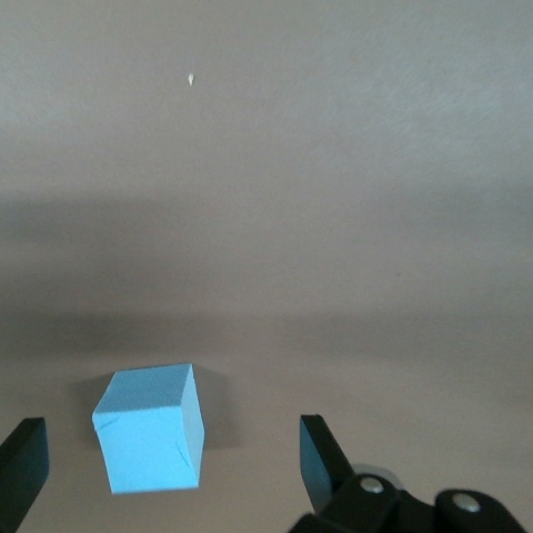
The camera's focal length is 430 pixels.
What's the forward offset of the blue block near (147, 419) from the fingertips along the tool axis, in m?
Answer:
0.101 meters
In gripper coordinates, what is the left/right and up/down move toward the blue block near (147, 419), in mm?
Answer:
left: 23 millimeters; down: 47 millimeters
